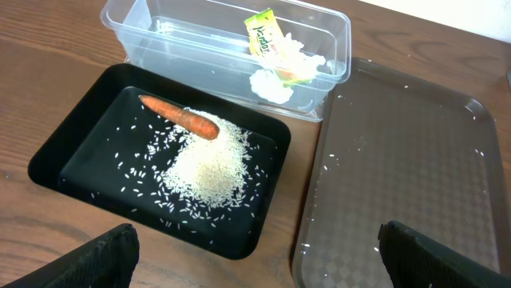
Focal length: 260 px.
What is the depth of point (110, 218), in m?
0.311
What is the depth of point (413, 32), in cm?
55.1
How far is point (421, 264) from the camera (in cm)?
7.2
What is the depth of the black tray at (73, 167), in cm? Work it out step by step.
Actual size ≈ 27.5 cm
Edges: (66, 117), (271, 196)
Apparent size = √((271 - 66)² + (196 - 117)²) = 220 px
Depth = focal length · actual size / apparent size = 260 · 27.5 / 220 = 32.5 cm
